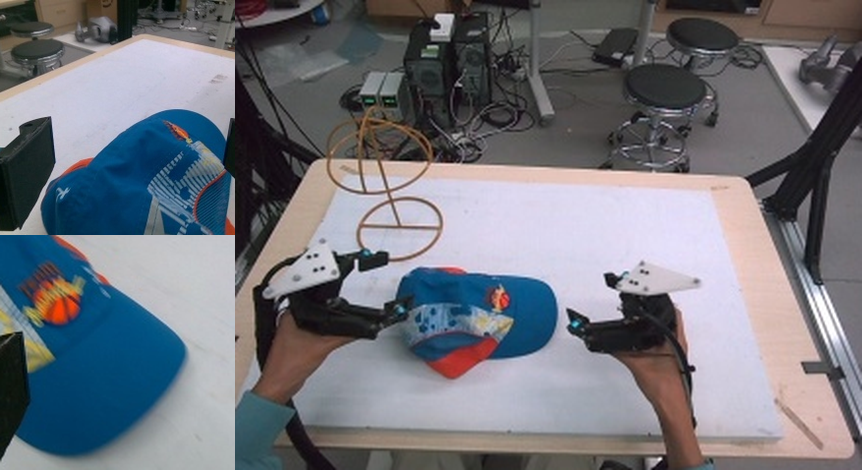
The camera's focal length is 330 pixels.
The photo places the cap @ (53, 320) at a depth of 225 mm.
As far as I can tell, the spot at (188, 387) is 244 mm from the camera.
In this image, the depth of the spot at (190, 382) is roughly 246 mm.
